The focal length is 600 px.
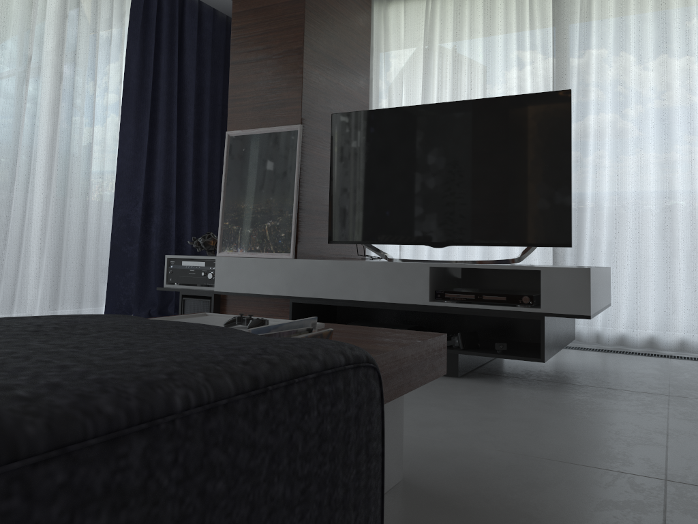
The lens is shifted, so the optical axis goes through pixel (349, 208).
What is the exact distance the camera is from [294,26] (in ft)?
10.6

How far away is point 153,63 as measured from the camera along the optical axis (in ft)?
14.5

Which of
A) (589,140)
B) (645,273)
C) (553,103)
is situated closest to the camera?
(553,103)

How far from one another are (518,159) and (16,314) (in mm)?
2982

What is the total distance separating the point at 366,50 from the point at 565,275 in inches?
81.2

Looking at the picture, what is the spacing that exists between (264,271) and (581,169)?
7.01 ft

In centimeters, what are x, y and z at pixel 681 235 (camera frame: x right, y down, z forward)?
(200, 17, 362)

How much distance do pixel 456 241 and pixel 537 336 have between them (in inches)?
23.9

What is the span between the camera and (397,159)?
305cm

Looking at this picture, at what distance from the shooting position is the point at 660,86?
3685 mm

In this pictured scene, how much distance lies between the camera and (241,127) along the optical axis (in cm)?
336

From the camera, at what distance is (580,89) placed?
388cm

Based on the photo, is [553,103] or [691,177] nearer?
[553,103]

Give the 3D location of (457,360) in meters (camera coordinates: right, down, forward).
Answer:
(0.48, 0.68, 2.67)

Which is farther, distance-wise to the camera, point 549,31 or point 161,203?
point 161,203

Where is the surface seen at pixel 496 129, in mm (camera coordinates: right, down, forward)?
(692, -370, 2823)

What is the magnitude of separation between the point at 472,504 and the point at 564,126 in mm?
1837

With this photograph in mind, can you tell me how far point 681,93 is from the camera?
368cm

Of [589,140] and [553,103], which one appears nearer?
[553,103]

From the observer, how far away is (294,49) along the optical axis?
3.23 meters

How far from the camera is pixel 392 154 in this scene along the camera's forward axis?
3.07 metres

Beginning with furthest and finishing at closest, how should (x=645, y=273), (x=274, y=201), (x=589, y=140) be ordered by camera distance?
(x=589, y=140)
(x=645, y=273)
(x=274, y=201)

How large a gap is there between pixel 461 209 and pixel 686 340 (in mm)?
1781
